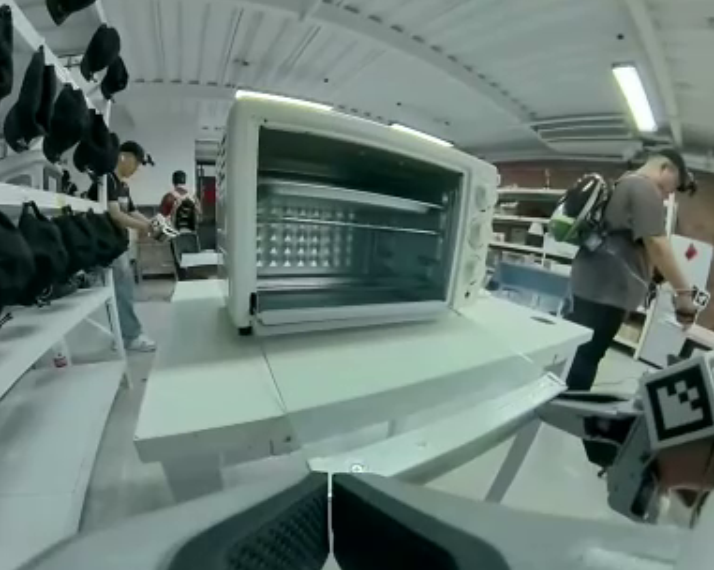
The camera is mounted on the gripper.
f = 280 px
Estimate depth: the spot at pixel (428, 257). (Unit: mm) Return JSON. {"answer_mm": 508}
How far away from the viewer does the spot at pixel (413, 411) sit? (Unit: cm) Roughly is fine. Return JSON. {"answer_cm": 23}
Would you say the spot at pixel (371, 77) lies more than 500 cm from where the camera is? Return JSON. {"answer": false}
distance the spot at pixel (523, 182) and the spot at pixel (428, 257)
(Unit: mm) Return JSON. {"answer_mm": 4863}
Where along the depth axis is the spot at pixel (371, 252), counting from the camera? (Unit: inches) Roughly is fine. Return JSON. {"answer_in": 26}
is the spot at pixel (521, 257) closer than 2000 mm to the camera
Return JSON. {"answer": false}
